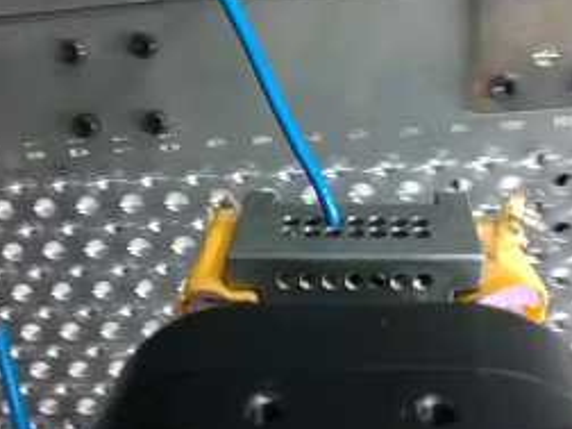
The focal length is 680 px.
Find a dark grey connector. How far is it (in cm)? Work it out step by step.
Location: (348, 239)
Edges: (230, 245), (480, 248)
Apparent size = √((480 − 230)² + (248 − 245)²) = 250 px
Real size ≈ 4.4 cm
Depth = focal length × real size ÷ apparent size = 680 × 4.4 ÷ 250 = 12.0 cm
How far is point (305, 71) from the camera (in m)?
0.268
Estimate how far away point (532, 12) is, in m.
0.246
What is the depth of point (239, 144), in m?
0.280
